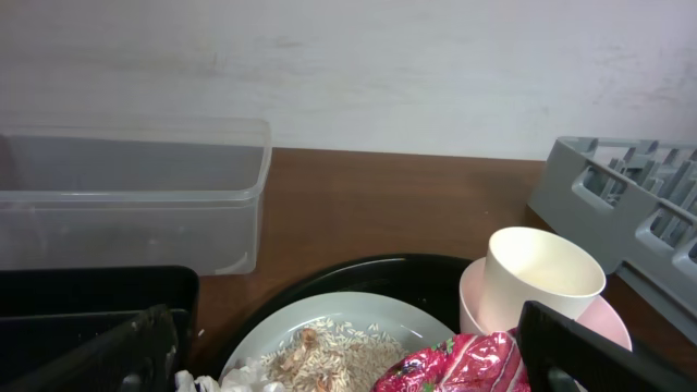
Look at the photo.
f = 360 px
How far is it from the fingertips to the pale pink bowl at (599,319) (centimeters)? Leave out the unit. 27.2
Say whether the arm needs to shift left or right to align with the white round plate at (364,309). right
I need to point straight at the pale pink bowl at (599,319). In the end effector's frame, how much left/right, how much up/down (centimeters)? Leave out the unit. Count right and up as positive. 19.6, -13.4
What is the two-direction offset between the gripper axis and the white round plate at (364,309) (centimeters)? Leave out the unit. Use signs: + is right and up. 1.3, -14.6
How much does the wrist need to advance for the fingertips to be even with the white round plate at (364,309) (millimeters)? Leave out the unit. 158
